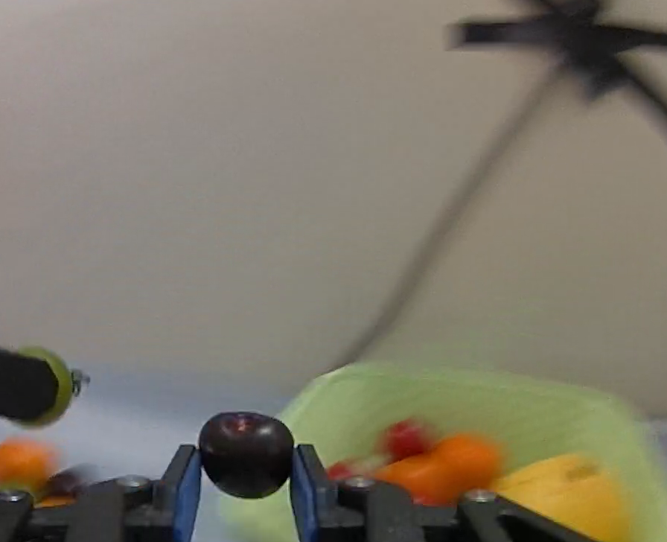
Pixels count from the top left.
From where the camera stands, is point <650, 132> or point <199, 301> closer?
point <650, 132>

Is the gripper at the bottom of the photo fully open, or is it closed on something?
Closed on an object.

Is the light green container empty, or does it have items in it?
The light green container has several items in it.

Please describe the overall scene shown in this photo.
A gripper with dark jaws holds a shiny, dark, rounded object in front of a plain, light-coloured wall. Behind it, a light green container holds red, orange and yellow items that resemble fruit or vegetables. More colourful items and a round green object lie to the left, and black strips cross at the upper right.

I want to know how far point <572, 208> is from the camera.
0.335 metres

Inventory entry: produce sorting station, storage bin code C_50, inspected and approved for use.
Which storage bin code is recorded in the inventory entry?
The recorded storage bin code is C_50.

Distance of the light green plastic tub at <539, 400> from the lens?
0.287 metres

